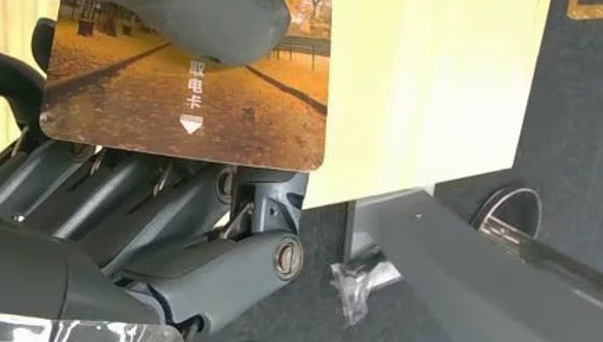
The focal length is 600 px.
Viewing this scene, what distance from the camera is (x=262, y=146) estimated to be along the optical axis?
0.414ft

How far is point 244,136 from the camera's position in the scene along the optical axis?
0.409ft

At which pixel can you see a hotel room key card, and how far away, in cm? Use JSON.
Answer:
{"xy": [252, 117], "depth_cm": 12.6}

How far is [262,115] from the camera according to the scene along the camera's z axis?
0.13 meters

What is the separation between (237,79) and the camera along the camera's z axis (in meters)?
0.12

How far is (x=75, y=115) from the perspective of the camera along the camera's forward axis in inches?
4.43
